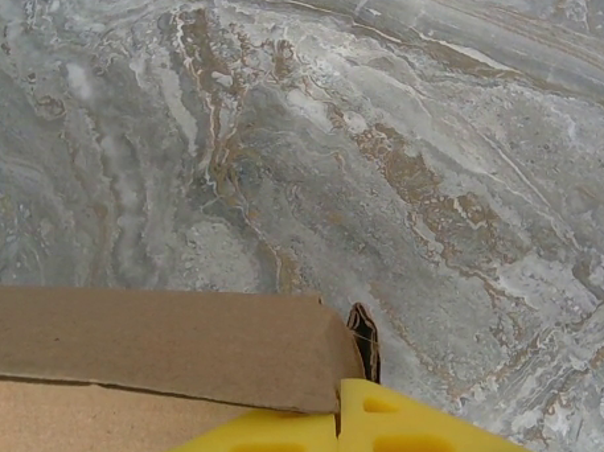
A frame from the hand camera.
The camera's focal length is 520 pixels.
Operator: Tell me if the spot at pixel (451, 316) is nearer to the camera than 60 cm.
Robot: Yes
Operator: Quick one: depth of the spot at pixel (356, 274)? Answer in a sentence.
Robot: The distance from the camera to the spot at pixel (356, 274) is 29.2 cm.
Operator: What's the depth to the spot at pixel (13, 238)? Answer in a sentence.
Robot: The spot at pixel (13, 238) has a depth from the camera of 31.8 cm.
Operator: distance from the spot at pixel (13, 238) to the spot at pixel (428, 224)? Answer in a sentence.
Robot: The Euclidean distance from the spot at pixel (13, 238) to the spot at pixel (428, 224) measures 24.7 cm.
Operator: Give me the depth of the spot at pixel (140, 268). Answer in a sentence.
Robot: The z-distance from the camera to the spot at pixel (140, 268) is 30.5 cm.
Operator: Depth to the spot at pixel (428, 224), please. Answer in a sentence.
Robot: The camera is separated from the spot at pixel (428, 224) by 29.8 cm.
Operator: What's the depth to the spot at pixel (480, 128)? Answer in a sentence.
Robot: The spot at pixel (480, 128) lies at roughly 31.5 cm from the camera.
